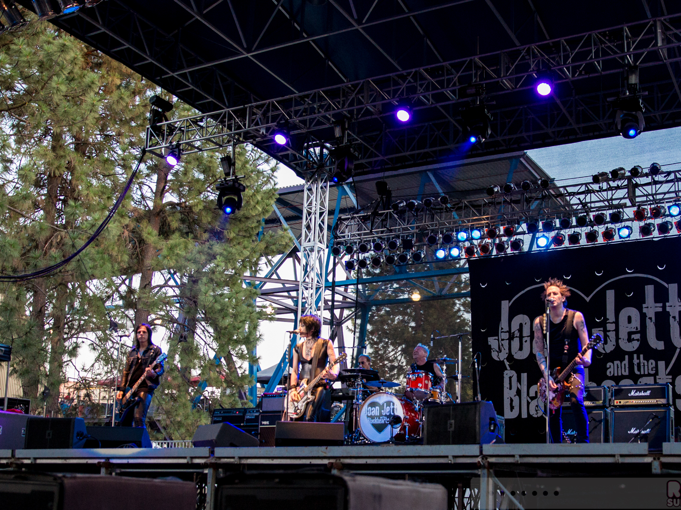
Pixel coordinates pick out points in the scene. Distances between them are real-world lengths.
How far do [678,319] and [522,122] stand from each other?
4.56 metres

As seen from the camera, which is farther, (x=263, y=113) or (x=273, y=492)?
(x=263, y=113)

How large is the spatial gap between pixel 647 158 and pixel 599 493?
14.5 meters

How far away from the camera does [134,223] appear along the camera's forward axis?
14.8 meters

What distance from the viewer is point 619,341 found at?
1317cm

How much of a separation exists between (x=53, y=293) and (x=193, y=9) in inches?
226

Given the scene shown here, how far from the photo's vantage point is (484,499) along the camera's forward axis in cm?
448

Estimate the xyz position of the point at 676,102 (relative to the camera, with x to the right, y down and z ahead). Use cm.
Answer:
(558, -254, 1167)

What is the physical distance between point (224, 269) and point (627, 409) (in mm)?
9235

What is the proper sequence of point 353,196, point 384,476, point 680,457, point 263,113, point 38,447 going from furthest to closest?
1. point 353,196
2. point 263,113
3. point 38,447
4. point 384,476
5. point 680,457

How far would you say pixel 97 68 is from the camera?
49.3ft

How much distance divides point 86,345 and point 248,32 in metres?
6.66

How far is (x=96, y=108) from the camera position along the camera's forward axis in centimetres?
1212

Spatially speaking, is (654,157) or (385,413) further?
(654,157)

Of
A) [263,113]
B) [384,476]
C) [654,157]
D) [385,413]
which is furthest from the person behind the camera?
[654,157]

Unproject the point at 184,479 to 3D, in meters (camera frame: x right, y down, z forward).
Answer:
(-1.25, 1.80, 5.71)

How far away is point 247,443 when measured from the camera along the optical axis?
6.10 meters

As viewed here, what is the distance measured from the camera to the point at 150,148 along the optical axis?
12565mm

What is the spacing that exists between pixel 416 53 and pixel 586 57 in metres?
2.67

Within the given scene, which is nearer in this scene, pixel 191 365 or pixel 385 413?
pixel 385 413

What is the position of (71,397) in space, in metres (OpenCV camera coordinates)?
(-5.26, 2.79, 13.91)

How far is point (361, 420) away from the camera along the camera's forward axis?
10.4m

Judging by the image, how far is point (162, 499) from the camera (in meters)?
3.11
